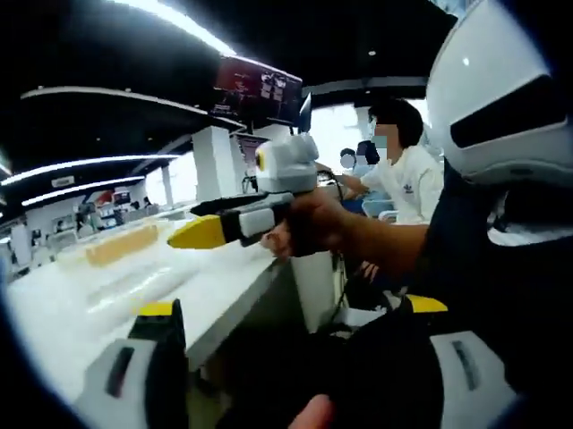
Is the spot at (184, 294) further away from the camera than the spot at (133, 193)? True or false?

False.

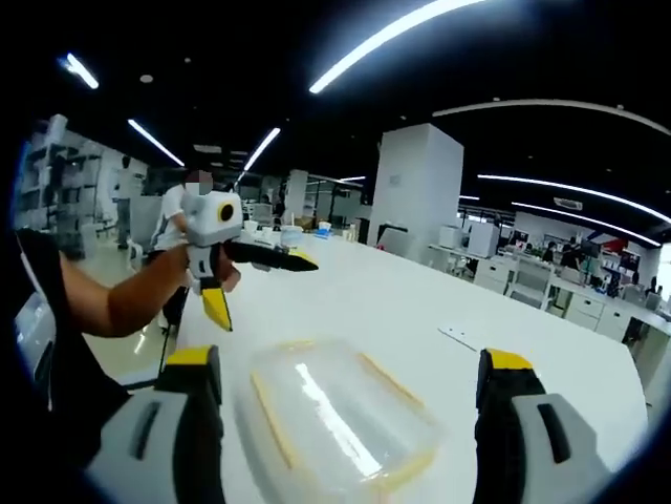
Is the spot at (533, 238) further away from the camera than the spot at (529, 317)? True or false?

True.

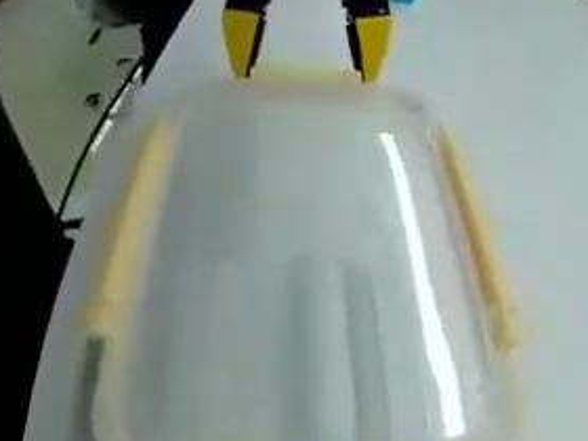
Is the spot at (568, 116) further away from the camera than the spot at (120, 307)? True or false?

True.

